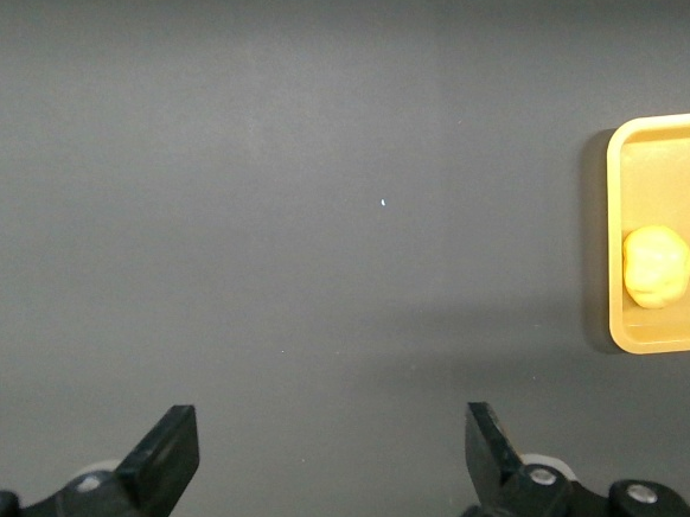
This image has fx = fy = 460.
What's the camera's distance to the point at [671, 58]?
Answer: 19.5 inches
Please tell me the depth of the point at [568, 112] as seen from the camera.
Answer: 20.1 inches
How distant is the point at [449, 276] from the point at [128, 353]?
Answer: 15.9 inches
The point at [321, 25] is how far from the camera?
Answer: 20.2 inches
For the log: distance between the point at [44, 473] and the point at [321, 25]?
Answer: 25.8 inches
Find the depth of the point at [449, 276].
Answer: 21.3 inches
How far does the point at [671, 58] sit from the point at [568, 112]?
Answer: 4.9 inches
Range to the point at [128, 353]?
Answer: 22.6 inches
